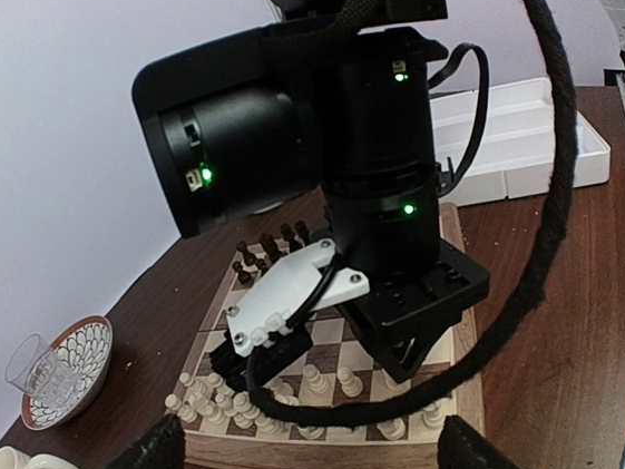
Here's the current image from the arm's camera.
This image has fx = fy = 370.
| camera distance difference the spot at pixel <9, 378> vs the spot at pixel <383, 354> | 15 centimetres |
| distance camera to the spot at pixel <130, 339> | 49 centimetres |
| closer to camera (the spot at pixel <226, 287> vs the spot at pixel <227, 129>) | the spot at pixel <227, 129> |
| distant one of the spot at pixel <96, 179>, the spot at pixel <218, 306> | the spot at pixel <96, 179> |
